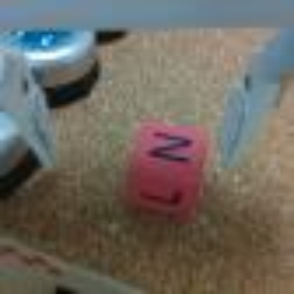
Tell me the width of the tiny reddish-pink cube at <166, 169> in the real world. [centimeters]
3.1 centimeters

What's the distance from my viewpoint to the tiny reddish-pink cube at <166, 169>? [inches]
6.7 inches

